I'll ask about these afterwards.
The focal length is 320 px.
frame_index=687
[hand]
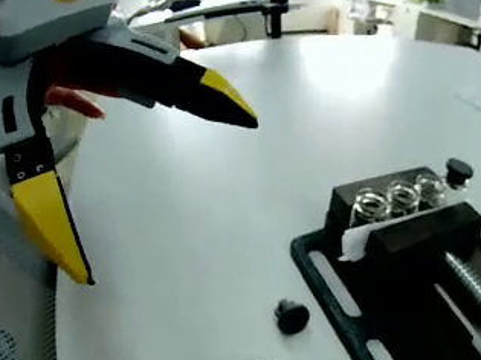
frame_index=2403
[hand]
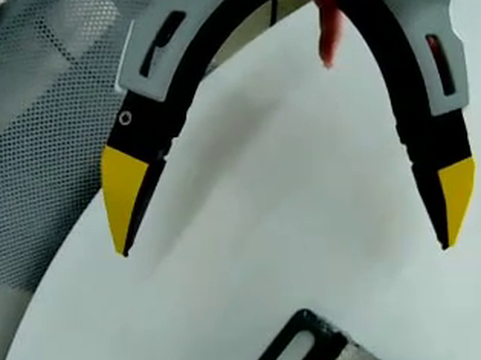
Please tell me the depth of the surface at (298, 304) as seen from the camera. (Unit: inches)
around 7.0 in
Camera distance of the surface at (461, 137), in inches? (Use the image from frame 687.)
around 12.9 in
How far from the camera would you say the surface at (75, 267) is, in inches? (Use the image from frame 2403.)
around 8.7 in
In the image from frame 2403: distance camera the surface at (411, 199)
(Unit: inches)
around 7.6 in
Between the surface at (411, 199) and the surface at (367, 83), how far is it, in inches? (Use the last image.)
around 4.1 in
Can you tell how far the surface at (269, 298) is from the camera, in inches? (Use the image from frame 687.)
around 7.2 in
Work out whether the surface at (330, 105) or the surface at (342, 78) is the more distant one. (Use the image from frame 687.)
the surface at (342, 78)
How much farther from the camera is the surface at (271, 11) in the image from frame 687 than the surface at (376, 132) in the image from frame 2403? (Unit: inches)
27.5 in
